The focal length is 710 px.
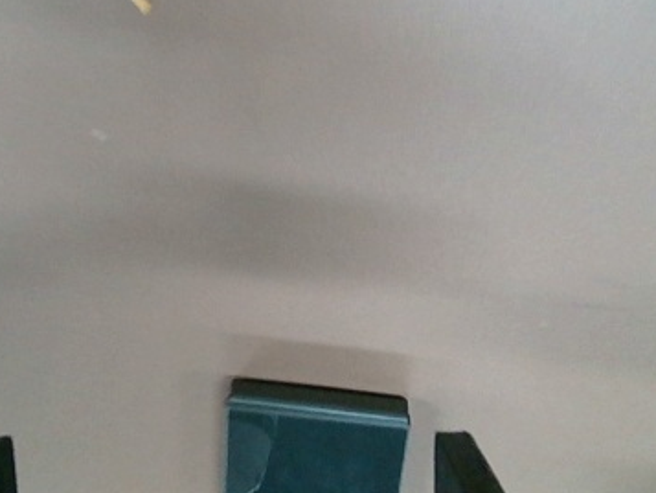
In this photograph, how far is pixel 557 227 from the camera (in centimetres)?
24.9

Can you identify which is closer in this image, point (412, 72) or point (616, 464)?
point (412, 72)

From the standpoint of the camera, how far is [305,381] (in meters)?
0.283

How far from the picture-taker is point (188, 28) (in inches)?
8.89

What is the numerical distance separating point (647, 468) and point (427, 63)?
180 mm

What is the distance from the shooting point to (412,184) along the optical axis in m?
0.246

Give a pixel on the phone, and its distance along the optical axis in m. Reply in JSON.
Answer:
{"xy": [315, 479], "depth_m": 0.289}

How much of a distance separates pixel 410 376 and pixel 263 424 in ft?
0.194

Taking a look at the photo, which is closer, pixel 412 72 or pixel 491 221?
pixel 412 72

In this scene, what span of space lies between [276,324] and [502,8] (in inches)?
5.41

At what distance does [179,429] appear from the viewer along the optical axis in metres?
0.295

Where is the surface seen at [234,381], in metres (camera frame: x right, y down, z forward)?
(-0.037, 0.053, 0.282)

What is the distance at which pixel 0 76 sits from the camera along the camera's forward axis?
235 millimetres

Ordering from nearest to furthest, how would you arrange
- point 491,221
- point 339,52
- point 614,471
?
point 339,52
point 491,221
point 614,471

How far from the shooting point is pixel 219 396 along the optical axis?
28.8 centimetres

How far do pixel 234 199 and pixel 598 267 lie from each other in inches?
5.07

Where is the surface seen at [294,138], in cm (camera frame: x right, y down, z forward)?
(-1.1, -3.7, 24.0)

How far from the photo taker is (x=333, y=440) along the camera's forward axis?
0.280 m
